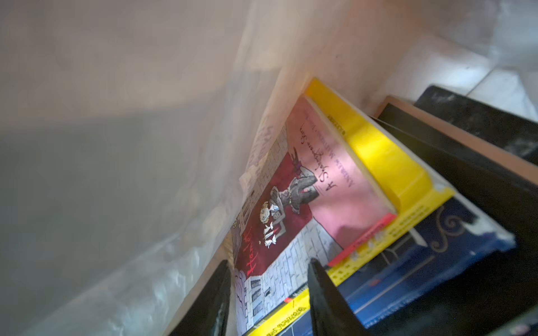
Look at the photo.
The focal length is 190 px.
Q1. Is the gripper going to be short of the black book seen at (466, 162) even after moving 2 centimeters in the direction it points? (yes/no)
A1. Yes

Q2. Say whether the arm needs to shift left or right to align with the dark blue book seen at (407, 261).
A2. right

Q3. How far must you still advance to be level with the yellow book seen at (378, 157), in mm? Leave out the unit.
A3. 26

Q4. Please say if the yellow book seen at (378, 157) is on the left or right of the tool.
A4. right

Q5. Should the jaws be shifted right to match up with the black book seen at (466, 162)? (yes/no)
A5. Yes

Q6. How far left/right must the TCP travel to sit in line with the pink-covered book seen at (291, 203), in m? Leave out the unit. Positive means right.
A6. 0.017

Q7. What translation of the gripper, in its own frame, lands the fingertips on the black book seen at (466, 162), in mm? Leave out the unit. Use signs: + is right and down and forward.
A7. [112, -41, 34]

